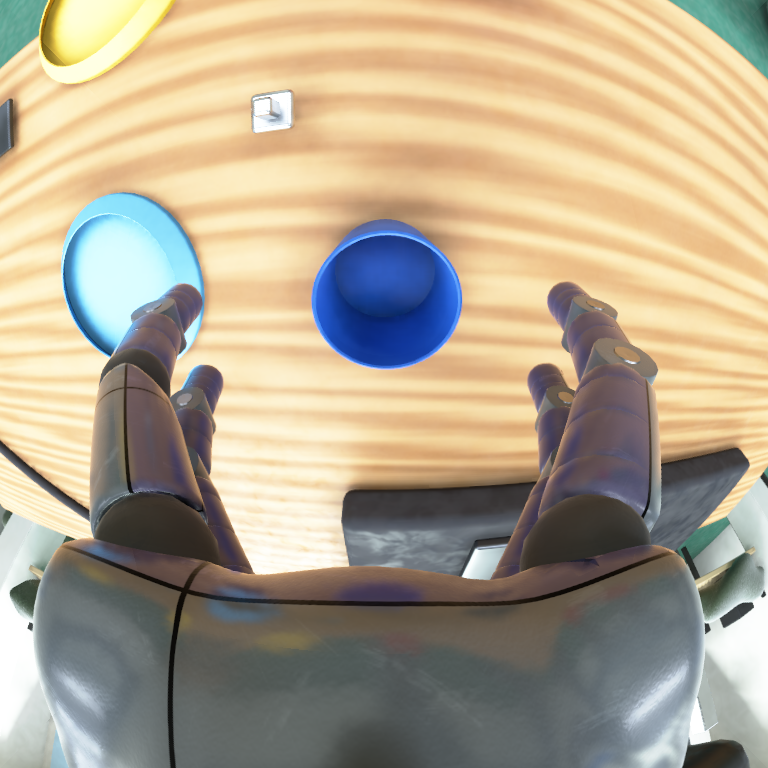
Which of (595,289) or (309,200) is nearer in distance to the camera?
(309,200)

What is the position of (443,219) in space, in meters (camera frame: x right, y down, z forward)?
(0.044, -0.122, 0.233)

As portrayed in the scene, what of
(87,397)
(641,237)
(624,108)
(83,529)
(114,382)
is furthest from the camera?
(83,529)

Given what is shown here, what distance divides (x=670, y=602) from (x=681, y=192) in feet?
1.19

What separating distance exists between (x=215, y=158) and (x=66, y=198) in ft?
0.57

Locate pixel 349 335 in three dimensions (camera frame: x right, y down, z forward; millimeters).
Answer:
(-23, -33, 232)

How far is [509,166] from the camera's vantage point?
207 mm

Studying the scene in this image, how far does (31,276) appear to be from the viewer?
0.23m

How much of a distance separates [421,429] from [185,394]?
0.839 feet

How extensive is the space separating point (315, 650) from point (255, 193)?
27.0cm

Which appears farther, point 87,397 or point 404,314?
point 87,397

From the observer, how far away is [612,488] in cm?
4.5

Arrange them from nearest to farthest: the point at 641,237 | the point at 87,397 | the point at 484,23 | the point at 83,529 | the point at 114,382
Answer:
the point at 114,382
the point at 484,23
the point at 641,237
the point at 87,397
the point at 83,529

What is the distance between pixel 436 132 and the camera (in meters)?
0.20

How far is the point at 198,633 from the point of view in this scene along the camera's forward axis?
24mm

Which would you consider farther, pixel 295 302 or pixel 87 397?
pixel 87 397

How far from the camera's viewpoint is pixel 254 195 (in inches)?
8.56

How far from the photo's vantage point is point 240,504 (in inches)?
17.21

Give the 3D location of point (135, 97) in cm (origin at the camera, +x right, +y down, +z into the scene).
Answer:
(-19.8, -22.8, 15.3)

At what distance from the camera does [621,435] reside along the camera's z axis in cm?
5.3

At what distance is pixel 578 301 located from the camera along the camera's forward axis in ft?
0.37

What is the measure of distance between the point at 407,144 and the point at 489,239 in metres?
0.10

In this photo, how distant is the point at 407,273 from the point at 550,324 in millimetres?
141
